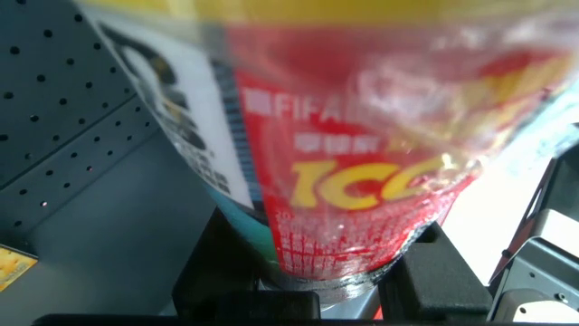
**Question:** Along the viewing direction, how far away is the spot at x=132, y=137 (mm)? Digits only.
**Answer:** 316

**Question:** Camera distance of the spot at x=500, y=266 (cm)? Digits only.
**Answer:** 39.4

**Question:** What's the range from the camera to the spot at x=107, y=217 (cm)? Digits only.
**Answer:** 28.0

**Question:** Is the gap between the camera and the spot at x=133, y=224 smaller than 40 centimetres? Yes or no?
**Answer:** yes

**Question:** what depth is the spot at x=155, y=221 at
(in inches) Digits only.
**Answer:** 11.0

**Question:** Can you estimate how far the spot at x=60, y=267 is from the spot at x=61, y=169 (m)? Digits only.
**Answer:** 0.087

